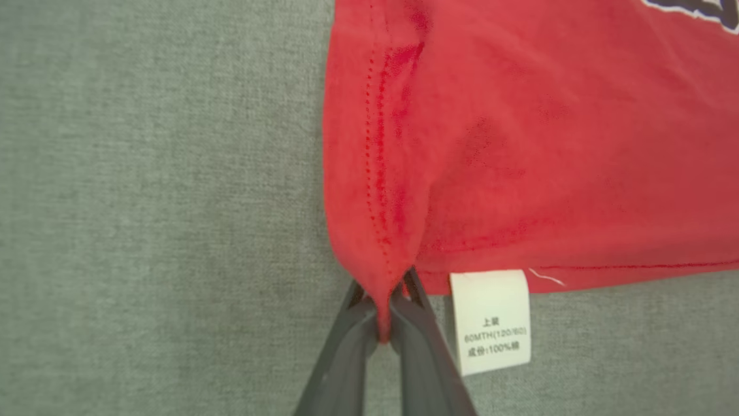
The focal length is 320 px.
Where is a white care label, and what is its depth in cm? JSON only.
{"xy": [490, 293], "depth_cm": 10.3}
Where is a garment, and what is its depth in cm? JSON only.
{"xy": [562, 136], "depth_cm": 11.7}
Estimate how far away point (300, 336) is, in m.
0.093
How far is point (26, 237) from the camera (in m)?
0.083
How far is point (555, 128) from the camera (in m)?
0.117
